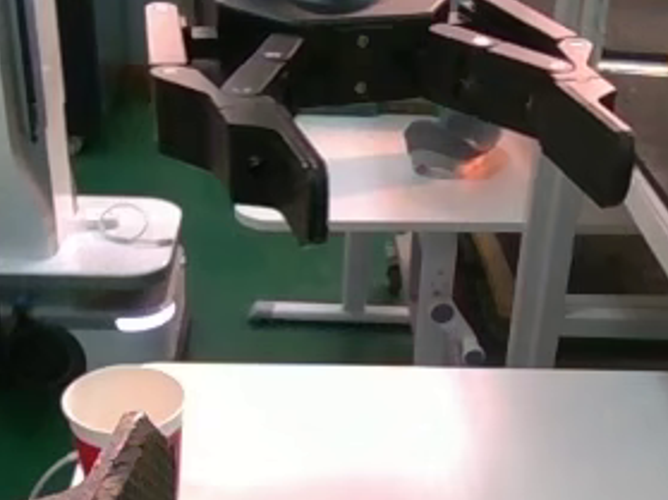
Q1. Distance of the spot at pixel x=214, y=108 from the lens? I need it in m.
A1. 0.297 m from the camera.

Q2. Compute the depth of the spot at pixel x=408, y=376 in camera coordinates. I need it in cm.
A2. Estimated at 98.8 cm.

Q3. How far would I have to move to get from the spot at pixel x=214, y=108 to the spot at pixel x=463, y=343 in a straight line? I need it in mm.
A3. roughly 1464 mm

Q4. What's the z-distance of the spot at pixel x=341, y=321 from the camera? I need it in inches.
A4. The spot at pixel x=341, y=321 sits about 110.0 in away.

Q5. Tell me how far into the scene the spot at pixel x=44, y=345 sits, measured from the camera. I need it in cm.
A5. Somewhere near 241.5 cm.

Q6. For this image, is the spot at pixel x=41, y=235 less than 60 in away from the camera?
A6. no

